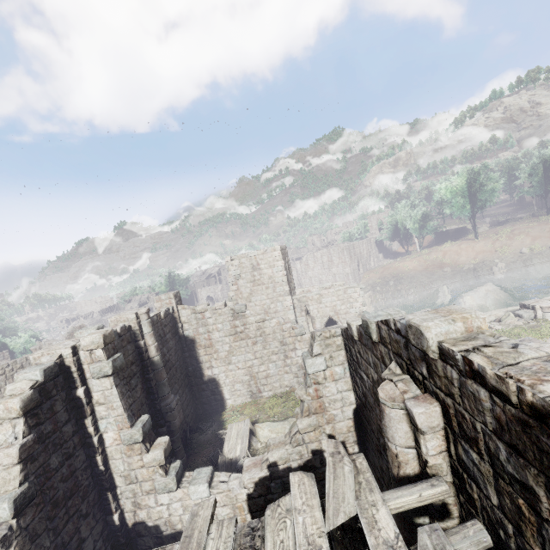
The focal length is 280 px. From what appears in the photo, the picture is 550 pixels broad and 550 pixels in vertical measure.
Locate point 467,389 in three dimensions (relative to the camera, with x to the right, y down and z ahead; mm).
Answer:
(2105, 1257, 3014)

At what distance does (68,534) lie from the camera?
749cm

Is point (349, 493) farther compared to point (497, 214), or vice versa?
point (497, 214)

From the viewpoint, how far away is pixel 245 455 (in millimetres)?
12984

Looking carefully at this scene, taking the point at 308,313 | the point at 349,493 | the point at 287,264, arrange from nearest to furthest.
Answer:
the point at 349,493 < the point at 308,313 < the point at 287,264

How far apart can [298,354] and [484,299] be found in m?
25.6

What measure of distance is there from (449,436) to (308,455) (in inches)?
276

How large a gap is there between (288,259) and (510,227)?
43.6 m

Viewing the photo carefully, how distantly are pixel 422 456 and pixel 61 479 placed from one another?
940 cm

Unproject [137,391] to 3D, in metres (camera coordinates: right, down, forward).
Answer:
(-6.09, 5.14, 12.15)

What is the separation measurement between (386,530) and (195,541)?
245cm

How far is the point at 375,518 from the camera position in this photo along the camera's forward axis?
10.6ft

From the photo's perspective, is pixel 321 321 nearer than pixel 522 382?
No

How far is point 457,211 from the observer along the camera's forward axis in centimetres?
4666

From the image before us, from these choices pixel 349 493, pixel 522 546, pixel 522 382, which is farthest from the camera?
pixel 349 493

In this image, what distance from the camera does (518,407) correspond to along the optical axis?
2352 millimetres

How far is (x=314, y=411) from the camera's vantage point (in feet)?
30.1

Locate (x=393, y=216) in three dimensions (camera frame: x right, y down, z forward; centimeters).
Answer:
(2500, -1227, 5819)

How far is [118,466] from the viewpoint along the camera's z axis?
916cm

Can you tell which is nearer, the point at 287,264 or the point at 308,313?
the point at 308,313

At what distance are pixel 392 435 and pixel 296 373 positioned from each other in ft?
49.1

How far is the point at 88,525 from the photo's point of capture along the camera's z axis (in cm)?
820

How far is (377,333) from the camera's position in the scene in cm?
552
